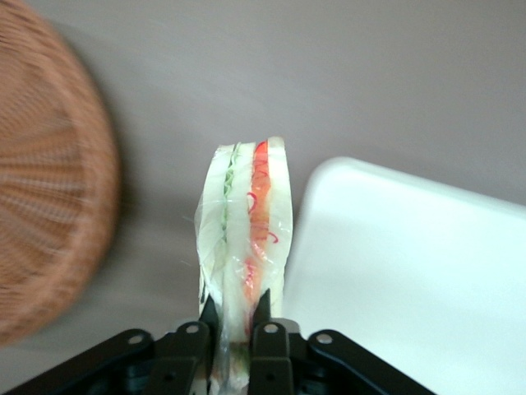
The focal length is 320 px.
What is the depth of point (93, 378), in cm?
9.2
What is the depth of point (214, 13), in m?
0.28
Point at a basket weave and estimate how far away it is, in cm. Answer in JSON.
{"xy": [59, 188], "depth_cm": 27.3}
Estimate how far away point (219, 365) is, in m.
0.13
